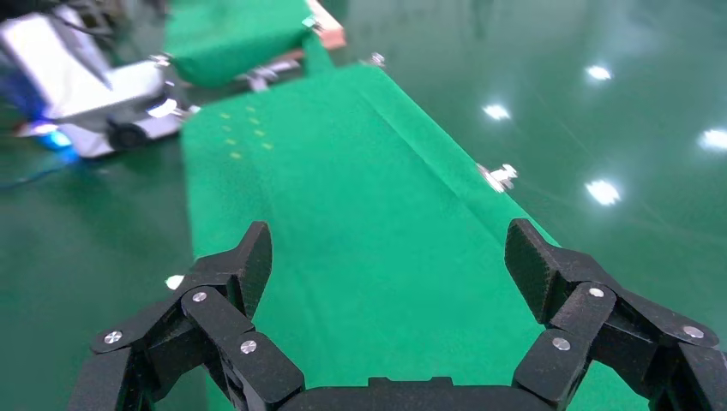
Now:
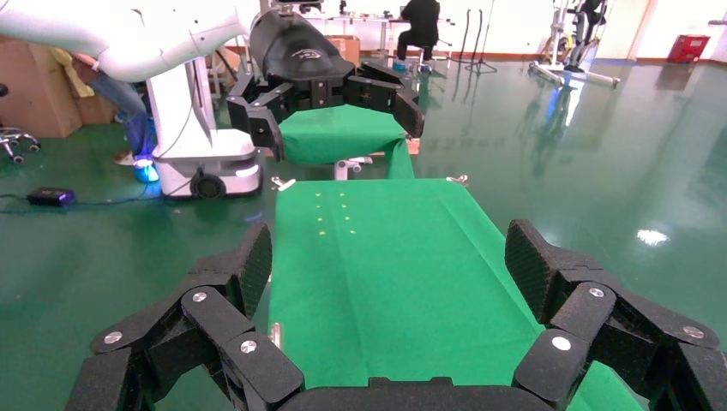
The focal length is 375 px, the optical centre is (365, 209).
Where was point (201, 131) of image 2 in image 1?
[92, 77]
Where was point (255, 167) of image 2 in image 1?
[170, 101]
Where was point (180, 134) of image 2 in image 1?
[68, 85]
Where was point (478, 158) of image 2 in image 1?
[410, 33]
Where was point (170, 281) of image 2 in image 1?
[119, 243]
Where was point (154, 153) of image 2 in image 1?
[49, 115]
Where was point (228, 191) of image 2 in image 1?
[151, 135]
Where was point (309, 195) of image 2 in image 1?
[216, 119]
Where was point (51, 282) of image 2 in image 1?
out of view
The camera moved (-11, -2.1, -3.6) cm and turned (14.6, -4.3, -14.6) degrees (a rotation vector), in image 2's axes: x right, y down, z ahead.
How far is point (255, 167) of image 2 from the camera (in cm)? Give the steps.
Same point in image 1: (170, 101)
Lens distortion: small
Without the rotation = (170, 101) rotated by (-14.6, 4.3, 14.6) degrees = (232, 162)
Shift in x = 232 − 255 = -23 px
Pixels from centre = 232 − 365 = -133 px
Depth = (focal length × move right − pixels from centre × move ahead) / shift = (375 × (-11) − (-133) × (-3.6)) / (-23) = (-4125 − 478.8) / (-23) = -4603.8 / (-23) = 200.2 cm
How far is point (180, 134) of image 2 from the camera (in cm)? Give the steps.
Same point in image 1: (68, 85)
Lens distortion: small
Without the rotation = (68, 85) rotated by (-14.6, 4.3, 14.6) degrees = (153, 129)
Shift in x = 153 − 180 = -27 px
Pixels from centre = 153 − 365 = -212 px
Depth = (focal length × move right − pixels from centre × move ahead) / shift = (375 × (-11) − (-212) × (-3.6)) / (-27) = (-4125 − 763.2) / (-27) = -4888.2 / (-27) = 181.0 cm
